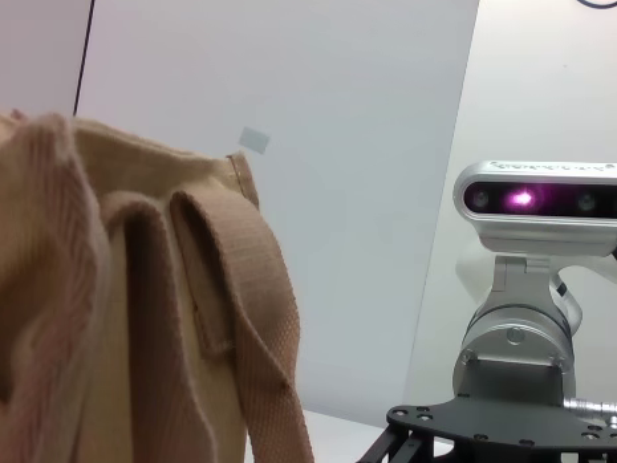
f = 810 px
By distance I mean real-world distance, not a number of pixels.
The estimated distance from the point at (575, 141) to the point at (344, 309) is 916 millimeters.
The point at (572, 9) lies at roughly 1570 millimeters from the camera.
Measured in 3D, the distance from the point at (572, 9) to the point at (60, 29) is 1066 millimeters.
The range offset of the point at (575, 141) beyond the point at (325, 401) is 726 millimeters.
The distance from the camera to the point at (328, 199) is 839 millimeters.
